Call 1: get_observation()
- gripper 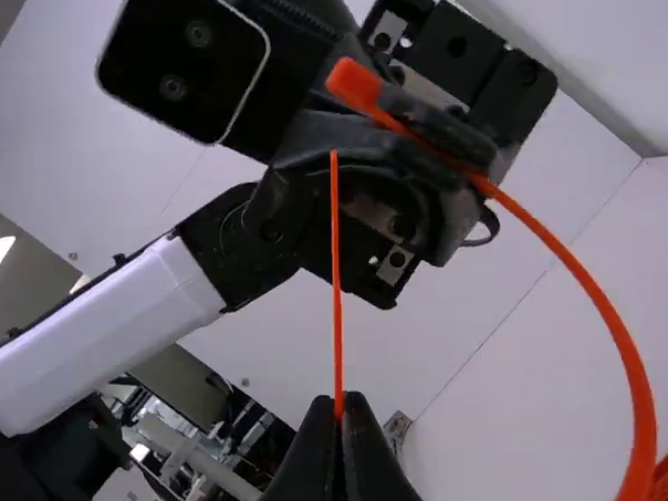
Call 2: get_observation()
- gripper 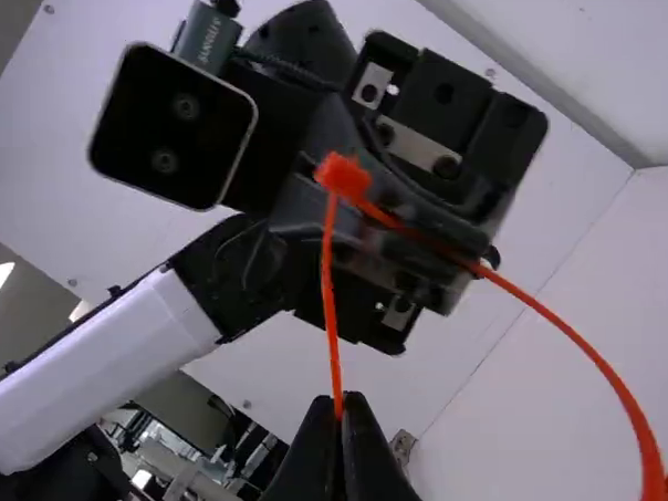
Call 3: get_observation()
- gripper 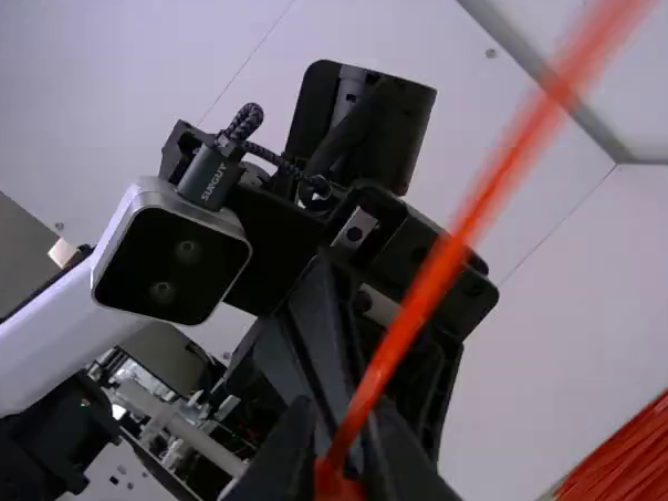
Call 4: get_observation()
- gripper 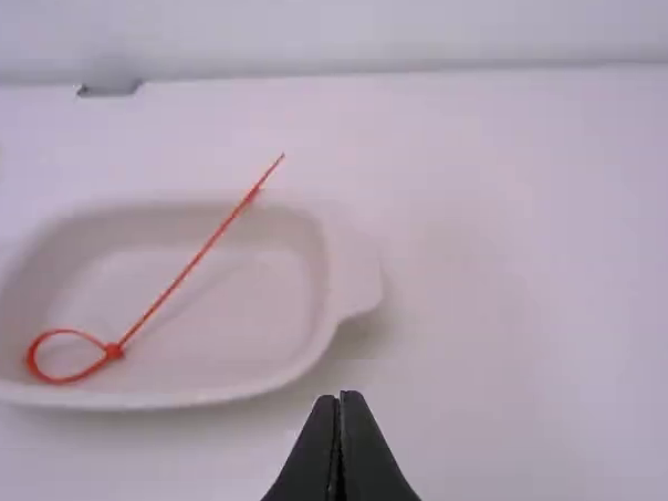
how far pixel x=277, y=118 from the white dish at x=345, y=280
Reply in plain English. About 243 mm, straight-line.
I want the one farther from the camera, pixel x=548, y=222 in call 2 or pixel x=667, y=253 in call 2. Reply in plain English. That's pixel x=548, y=222 in call 2.
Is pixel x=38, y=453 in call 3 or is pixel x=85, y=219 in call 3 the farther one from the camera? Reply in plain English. Pixel x=85, y=219 in call 3 is further.
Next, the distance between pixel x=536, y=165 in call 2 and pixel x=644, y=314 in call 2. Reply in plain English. Straight line: 321 mm.
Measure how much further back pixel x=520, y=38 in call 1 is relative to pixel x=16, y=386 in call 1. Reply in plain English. by 449 mm
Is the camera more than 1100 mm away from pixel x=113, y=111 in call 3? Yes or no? no
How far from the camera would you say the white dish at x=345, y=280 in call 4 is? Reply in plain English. Roughly 250 mm from the viewpoint.
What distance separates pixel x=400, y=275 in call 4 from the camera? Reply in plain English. Its depth is about 285 mm.
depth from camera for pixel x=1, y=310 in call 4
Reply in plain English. Looks like 234 mm.
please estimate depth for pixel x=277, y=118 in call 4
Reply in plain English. Somewhere near 433 mm.
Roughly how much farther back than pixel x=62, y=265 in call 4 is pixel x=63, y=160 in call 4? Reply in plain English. Roughly 115 mm farther from the camera.
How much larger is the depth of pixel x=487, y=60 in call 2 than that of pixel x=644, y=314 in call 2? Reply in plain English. Looks like 217 mm.
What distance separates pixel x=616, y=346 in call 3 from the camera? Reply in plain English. The camera is 489 mm from pixel x=616, y=346 in call 3.
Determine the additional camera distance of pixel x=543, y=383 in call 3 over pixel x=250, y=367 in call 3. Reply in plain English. About 374 mm further away.
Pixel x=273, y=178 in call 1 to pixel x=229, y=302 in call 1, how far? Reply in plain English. About 122 mm apart.
